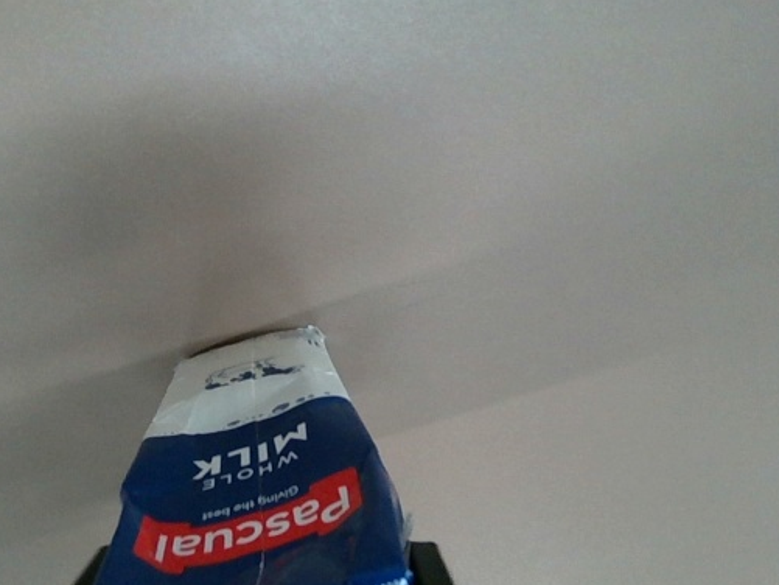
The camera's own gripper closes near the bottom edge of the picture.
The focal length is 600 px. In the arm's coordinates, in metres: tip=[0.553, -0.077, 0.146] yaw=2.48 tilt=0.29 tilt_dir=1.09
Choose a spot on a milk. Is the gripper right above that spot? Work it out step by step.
Milk: at (255, 542)
Spot straight below the gripper: (266, 351)
Gap right in the picture ≈ -0.002 m
Gap up in the picture ≈ 0.029 m (measured parallel to the ground, though from here the point appears below the landing spot)
Picture right, in the arm's axes = (cos(yaw), sin(yaw)) = (cos(2.48), sin(2.48)) = (-0.789, 0.614)
Picture up, in the arm's axes = (-sin(yaw), cos(yaw)) = (-0.614, -0.789)
Move = gap right × picture right + gap up × picture up = -0.002 × (-0.789, 0.614) + 0.029 × (-0.614, -0.789) = (-0.016, -0.024) m
New position = tip + move = (0.553, -0.077) + (-0.016, -0.024) = (0.537, -0.101) m
Length of the move = √((-0.016)² + (-0.024)²) = 0.029 m
Lined up (within 0.02 m)? 0.029 ≥ 0.02, so no
